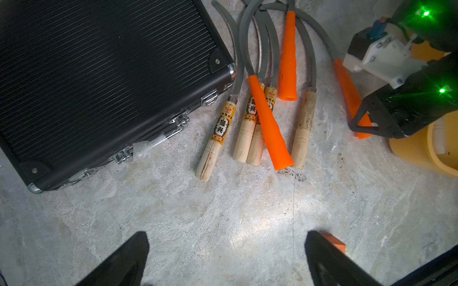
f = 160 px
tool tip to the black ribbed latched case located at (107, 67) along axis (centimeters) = 15.8
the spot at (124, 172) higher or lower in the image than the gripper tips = higher
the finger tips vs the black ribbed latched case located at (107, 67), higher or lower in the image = lower
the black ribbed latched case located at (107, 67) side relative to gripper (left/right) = left
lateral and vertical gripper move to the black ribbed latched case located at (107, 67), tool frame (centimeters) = left by 14.7, up by 8.0
